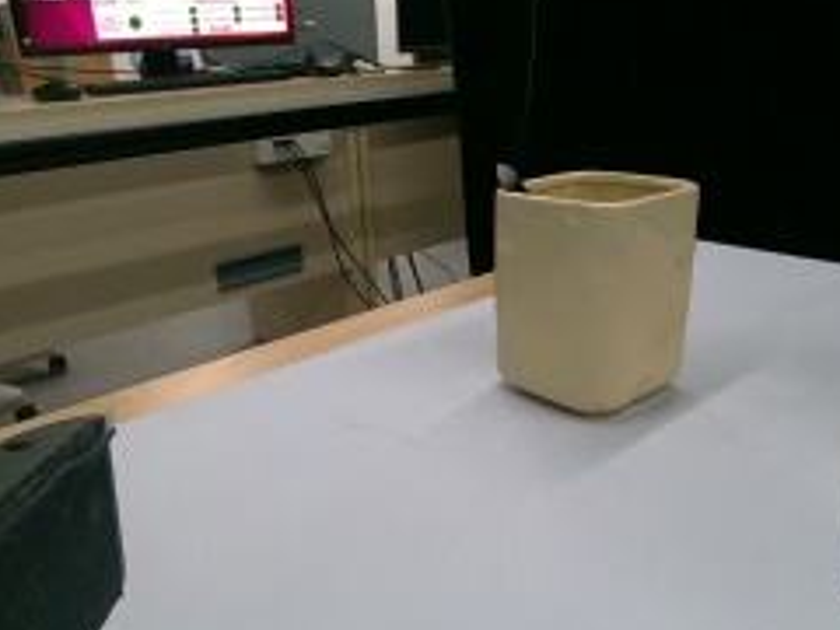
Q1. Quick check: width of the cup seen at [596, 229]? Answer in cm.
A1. Just about 10 centimetres.

